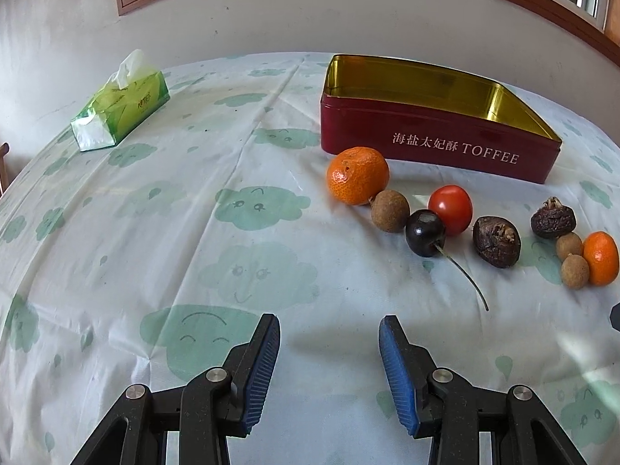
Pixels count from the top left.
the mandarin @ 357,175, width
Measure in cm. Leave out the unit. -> 4.2
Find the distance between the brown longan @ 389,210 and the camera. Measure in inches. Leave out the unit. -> 6.3
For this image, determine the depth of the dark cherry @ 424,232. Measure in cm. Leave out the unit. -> 14.6
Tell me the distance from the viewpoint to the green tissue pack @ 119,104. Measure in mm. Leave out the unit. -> 244
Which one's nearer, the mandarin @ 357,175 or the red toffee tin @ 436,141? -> mandarin
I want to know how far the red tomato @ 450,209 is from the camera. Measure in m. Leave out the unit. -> 0.156
